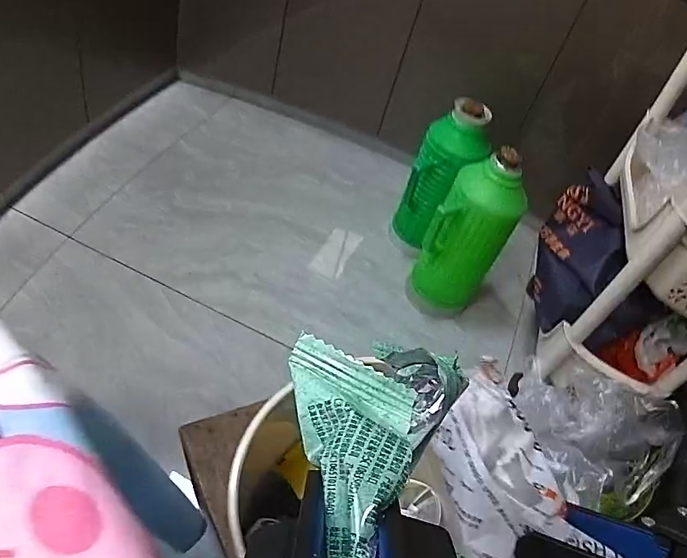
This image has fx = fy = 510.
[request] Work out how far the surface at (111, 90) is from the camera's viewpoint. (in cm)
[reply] Looks like 111.4cm.
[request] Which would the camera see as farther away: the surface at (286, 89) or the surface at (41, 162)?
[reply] Farther: the surface at (286, 89)
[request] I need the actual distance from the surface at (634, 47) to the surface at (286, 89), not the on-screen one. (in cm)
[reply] Around 84.1cm, point to point.
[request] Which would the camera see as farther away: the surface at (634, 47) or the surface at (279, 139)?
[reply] Looks like the surface at (279, 139).
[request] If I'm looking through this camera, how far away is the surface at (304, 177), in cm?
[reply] 116.6cm or so.
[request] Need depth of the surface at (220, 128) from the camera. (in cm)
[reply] Maybe 123.6cm.
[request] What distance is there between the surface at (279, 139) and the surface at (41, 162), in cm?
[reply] Around 58.7cm, point to point.
